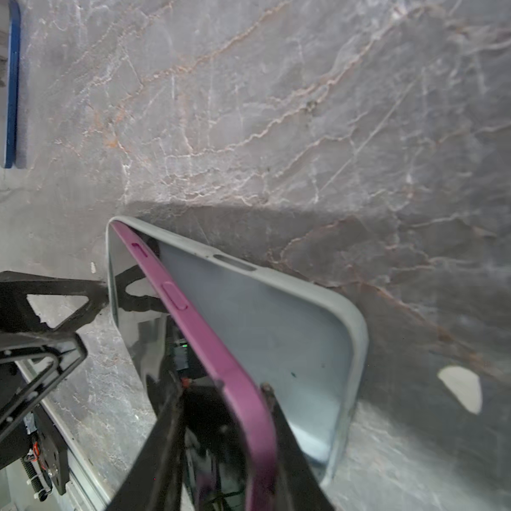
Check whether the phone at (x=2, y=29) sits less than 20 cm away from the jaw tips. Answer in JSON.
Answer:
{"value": false}
